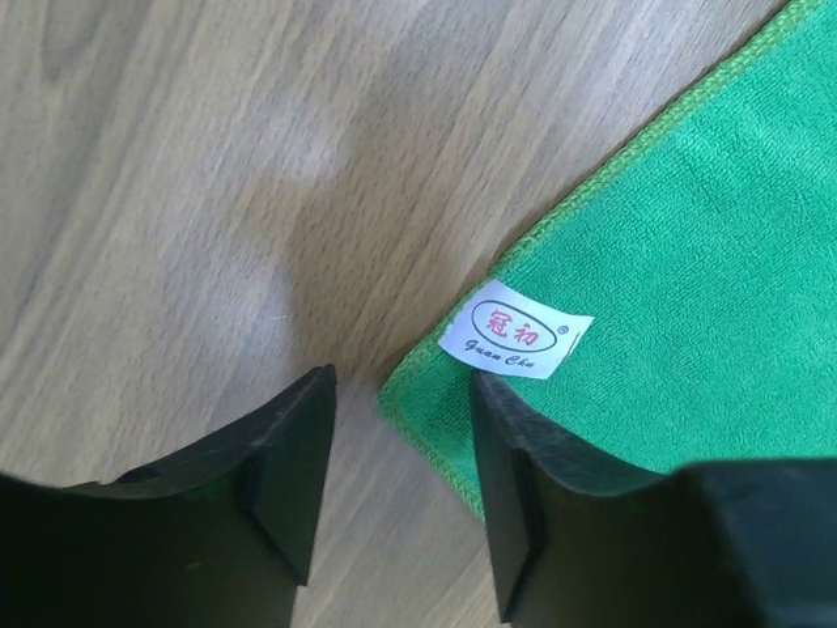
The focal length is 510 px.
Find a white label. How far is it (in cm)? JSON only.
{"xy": [515, 329], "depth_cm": 14.9}
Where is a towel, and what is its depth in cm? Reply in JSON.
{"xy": [708, 288], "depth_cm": 15.2}
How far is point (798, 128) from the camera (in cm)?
13.7
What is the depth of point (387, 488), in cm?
17.1
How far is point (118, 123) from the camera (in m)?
0.128
